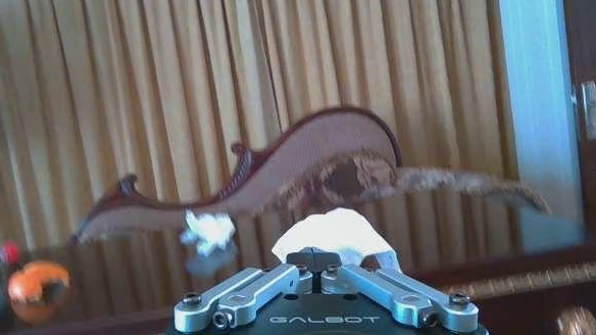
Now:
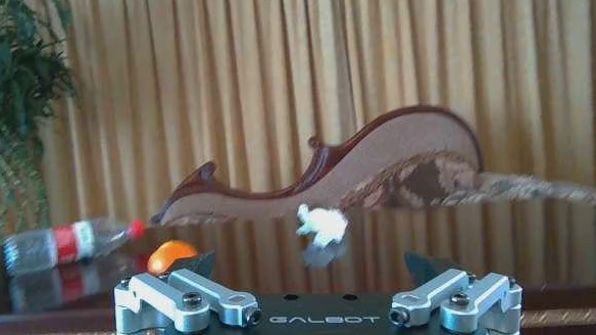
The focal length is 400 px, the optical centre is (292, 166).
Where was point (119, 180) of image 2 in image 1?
[35, 200]
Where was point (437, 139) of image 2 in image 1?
[355, 138]
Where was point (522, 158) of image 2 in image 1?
[438, 152]
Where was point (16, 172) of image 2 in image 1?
out of view
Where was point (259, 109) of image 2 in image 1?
[183, 118]
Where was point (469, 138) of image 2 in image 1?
[387, 136]
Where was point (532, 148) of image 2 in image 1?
[447, 142]
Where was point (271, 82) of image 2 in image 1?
[194, 89]
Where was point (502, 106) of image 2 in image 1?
[418, 104]
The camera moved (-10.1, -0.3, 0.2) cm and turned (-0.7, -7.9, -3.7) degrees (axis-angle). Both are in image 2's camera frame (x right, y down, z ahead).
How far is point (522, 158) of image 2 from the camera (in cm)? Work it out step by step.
Same point in image 1: (438, 152)
Lens distortion: small
Corrected for the turn = (438, 152) rotated by (0.7, 7.9, 3.7) degrees = (505, 158)
Parallax in x = 505 - 522 = -17 px
Pixels from centre = 505 - 292 = 213 px
Depth = (focal length * move right - pixels from centre * move ahead) / parallax = (400 * (-10.1) - 213 * 0.2) / (-17) = (-4040 - 42.6) / (-17) = -4082.6 / (-17) = 240.2 cm
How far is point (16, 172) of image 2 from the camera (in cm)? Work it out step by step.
Same point in image 1: out of view, so can't triangulate
Estimated depth ≈ 199.1 cm
